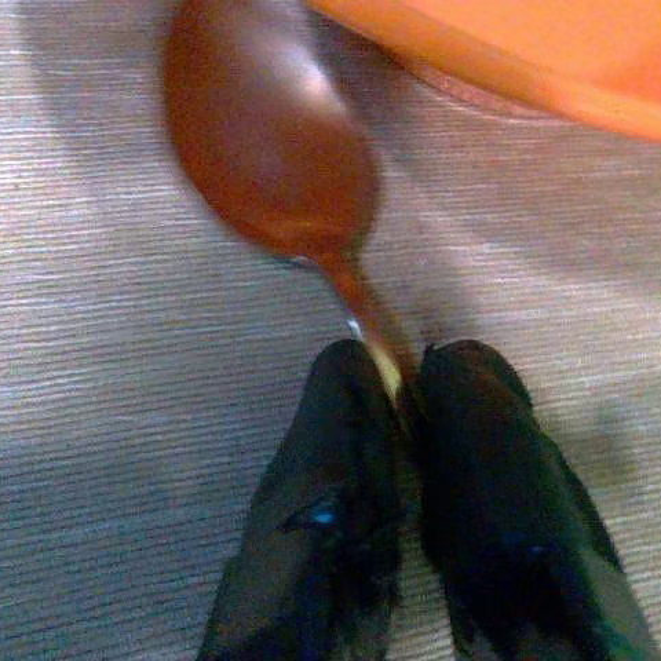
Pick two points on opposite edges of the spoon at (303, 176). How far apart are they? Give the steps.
Real size ≈ 3.3 cm
Edge pixels: (230, 229), (363, 133)
Apparent size = √((363 - 230)² + (229 - 133)²) = 164 px
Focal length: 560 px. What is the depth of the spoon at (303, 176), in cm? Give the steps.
Distance = focal length · real size / apparent size = 560 · 3.3 / 164 = 11.3 cm
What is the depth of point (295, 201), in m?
0.11
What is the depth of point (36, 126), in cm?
10.6
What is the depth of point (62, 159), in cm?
10.5
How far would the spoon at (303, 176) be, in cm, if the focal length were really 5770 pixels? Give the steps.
Distance = focal length · real size / apparent size = 5770 · 3.3 / 164 = 116.1 cm
